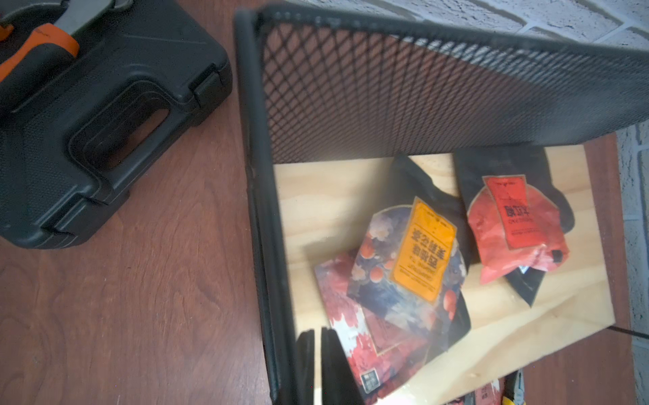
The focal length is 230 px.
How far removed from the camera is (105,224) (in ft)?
0.803

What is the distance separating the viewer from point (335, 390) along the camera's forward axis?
0.062m

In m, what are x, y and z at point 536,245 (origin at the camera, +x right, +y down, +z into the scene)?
(0.172, 0.031, 0.180)

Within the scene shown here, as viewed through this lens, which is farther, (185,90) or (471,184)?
(185,90)

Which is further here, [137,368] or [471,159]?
[137,368]

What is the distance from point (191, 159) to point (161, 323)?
0.178 metres

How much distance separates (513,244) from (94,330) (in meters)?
0.406

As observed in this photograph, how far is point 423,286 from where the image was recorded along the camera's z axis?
160 millimetres

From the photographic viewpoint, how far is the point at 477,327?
0.612ft

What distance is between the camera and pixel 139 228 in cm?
25.3

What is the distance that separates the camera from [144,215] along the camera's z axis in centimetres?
25.6

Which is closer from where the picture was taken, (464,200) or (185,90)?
(464,200)

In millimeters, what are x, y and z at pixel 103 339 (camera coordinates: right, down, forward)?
(-230, 134, 239)

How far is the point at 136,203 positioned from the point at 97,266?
71 millimetres

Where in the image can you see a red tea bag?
(354, 326)

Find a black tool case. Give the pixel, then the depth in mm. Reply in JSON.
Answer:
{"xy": [87, 123], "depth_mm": 195}

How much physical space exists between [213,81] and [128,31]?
0.077 metres

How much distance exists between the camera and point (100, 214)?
0.217m

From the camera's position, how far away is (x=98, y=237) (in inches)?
9.55
